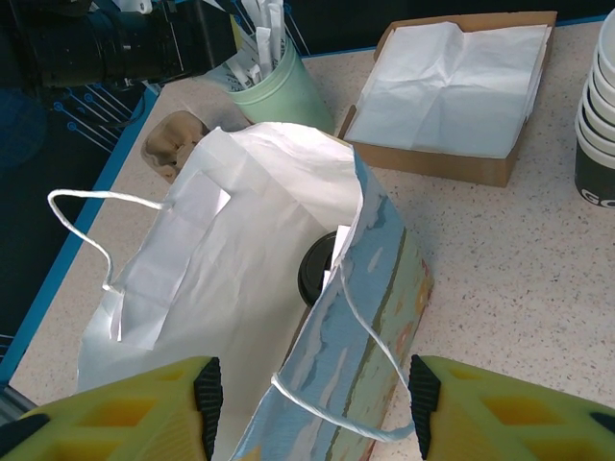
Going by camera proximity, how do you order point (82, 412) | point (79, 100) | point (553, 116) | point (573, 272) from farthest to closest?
point (79, 100) → point (553, 116) → point (573, 272) → point (82, 412)

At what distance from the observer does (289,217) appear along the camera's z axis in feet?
1.195

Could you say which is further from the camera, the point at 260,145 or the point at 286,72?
the point at 286,72

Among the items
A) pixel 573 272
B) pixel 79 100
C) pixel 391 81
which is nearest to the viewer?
pixel 573 272

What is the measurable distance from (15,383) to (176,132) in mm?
528

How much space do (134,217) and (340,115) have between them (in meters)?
0.426

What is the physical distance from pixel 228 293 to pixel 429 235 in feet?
0.813

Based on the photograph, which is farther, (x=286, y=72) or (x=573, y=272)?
(x=286, y=72)

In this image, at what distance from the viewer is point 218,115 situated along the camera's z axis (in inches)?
28.43

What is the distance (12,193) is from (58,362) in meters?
0.331

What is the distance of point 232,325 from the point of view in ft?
1.114

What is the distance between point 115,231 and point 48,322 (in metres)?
0.204

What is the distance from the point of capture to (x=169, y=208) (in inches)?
10.43

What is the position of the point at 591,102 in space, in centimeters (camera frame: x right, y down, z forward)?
(21.4, -10.0, 28.2)

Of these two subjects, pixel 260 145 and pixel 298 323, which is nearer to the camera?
pixel 260 145

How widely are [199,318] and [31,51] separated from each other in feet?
0.772

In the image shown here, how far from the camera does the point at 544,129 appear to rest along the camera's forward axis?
0.438m

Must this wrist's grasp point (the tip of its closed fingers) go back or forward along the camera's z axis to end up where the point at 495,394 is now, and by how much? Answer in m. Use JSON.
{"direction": "back", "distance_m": 0.023}

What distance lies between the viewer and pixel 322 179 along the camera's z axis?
0.959ft

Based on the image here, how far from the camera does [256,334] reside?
0.369 meters

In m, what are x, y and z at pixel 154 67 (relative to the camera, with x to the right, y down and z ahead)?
(-0.142, -0.153, 0.342)

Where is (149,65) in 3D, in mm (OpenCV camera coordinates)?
(-144, -152, 337)

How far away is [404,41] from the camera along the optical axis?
0.522 m

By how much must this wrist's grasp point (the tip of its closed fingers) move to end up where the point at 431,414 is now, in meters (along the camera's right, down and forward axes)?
(0.024, 0.003, -0.015)

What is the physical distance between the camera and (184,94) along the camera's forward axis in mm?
806

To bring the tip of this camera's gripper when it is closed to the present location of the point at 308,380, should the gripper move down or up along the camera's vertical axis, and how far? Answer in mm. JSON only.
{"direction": "down", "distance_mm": 48}

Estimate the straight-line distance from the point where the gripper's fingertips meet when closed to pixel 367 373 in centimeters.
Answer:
22.5
